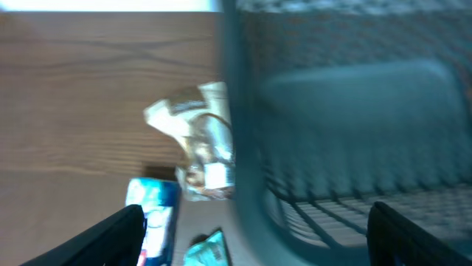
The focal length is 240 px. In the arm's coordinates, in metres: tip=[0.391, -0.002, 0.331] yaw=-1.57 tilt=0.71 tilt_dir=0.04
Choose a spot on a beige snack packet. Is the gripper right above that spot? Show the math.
Beige snack packet: pixel (189, 115)
Going straight down, the gripper lands at: (242, 200)
Gap right in the image ≈ -0.093 m
Gap up in the image ≈ 0.140 m
Image right, in the arm's axes = (cos(yaw), sin(yaw)) = (cos(-1.57), sin(-1.57)) = (0.001, -1.000)
Image up, in the arm's axes = (-sin(yaw), cos(yaw)) = (1.000, 0.001)
Move = gap right × image right + gap up × image up = -0.093 × (0.001, -1.000) + 0.140 × (1.000, 0.001) = (0.140, 0.093) m
Target = tip + move = (0.391, -0.002) + (0.140, 0.093) = (0.531, 0.091) m
Distance to move = √(0.140² + 0.093²) = 0.168 m
Lined up (within 0.02 m)? 0.168 ≥ 0.02, so no
